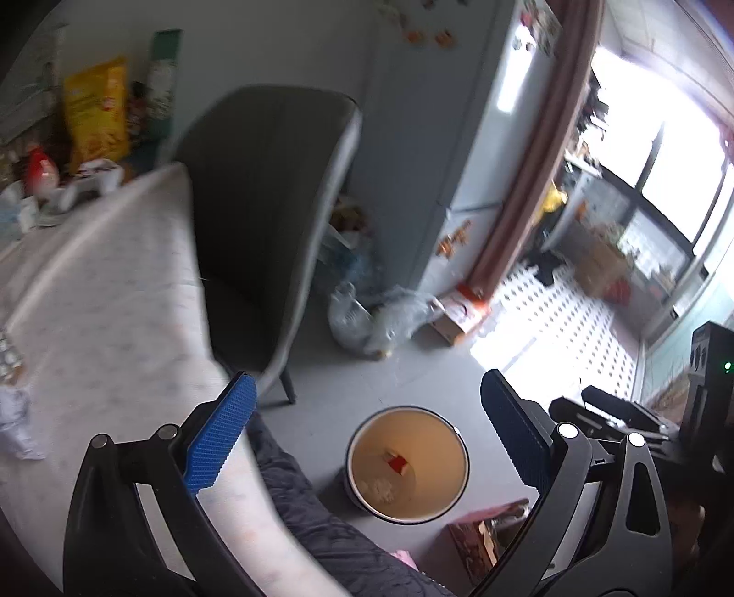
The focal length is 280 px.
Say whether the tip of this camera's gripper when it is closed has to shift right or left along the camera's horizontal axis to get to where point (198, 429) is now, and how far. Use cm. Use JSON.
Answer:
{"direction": "left", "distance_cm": 5.0}

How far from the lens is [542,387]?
1.124 m

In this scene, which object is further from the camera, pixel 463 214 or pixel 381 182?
pixel 381 182

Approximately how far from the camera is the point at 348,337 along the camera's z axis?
39.93 inches

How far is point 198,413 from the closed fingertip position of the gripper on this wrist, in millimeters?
78

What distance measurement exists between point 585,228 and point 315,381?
2663mm

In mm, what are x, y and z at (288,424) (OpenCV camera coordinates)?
(-251, 417, 820)

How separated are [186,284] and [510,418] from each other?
0.949 feet

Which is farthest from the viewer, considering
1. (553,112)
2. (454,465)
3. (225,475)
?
(553,112)

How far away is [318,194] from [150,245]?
22.7 centimetres

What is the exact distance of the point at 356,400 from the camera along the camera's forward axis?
0.939 meters

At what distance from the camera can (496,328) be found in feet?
4.421

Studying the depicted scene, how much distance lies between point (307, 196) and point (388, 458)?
0.639m

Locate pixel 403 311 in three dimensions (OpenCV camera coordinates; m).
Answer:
(0.129, 0.057, 0.968)

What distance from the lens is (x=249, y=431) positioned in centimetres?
33.1

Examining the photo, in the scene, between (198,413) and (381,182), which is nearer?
(198,413)

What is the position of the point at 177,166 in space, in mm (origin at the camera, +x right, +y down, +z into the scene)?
(-329, -221, 373)

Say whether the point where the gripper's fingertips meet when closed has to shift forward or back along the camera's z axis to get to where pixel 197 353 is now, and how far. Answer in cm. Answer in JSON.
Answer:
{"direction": "forward", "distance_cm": 6.6}

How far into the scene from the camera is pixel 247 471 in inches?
6.21

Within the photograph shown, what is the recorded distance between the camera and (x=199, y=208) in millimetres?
526

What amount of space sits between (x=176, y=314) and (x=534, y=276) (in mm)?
2153

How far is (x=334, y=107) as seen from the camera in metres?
0.380

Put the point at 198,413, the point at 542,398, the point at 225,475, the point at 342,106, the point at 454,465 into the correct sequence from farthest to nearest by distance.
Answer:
the point at 542,398 > the point at 454,465 > the point at 342,106 > the point at 225,475 > the point at 198,413

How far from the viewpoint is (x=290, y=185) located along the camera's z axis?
401mm

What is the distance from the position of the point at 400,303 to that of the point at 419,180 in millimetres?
431

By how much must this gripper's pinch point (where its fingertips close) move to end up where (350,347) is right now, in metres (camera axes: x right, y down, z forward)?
(-0.059, 0.164, 0.923)

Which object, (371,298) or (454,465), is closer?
(454,465)
